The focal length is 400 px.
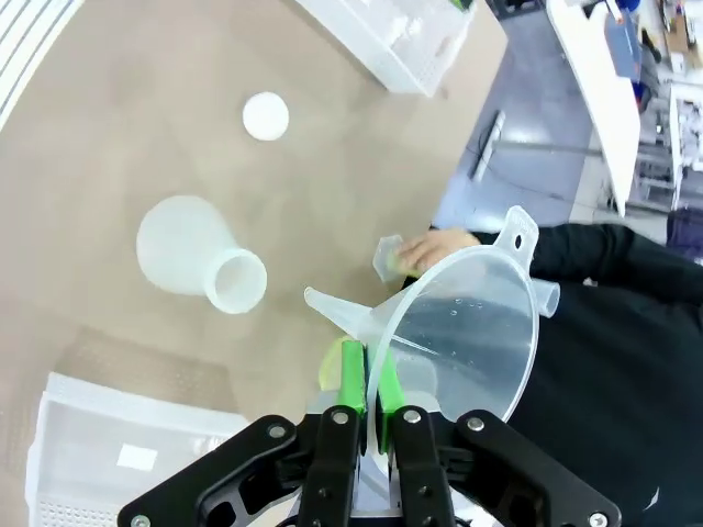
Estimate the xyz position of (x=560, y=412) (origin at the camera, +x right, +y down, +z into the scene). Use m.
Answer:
(0.263, 0.183, 0.436)

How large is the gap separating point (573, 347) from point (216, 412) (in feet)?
1.573

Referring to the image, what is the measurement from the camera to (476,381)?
0.587 ft

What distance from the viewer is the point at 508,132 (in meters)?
2.316

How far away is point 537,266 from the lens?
23.71 inches

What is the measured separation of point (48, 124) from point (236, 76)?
214 mm

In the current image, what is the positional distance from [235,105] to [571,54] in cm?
104.3

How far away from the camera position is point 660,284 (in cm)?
47.7

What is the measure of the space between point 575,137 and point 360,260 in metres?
3.411

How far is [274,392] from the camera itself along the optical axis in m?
0.531

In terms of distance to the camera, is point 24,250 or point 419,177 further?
point 419,177

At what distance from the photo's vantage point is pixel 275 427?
0.097m

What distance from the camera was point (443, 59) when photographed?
19.75 inches

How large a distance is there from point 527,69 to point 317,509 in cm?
299.5

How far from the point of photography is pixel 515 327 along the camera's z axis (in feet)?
0.565

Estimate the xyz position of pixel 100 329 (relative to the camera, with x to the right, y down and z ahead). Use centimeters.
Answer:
(-27.3, 6.6, 36.4)

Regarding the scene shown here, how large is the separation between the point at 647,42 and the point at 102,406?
4.403 meters

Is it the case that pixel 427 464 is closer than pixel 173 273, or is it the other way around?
pixel 427 464

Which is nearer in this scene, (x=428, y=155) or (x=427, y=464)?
(x=427, y=464)

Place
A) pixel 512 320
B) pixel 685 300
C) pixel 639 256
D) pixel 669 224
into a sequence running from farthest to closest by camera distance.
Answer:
pixel 669 224 → pixel 639 256 → pixel 685 300 → pixel 512 320

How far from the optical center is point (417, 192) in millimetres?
624

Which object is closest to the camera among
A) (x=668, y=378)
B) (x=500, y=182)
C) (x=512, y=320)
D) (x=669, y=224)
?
(x=512, y=320)

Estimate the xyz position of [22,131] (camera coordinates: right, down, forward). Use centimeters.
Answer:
(-31.9, -13.2, 26.9)
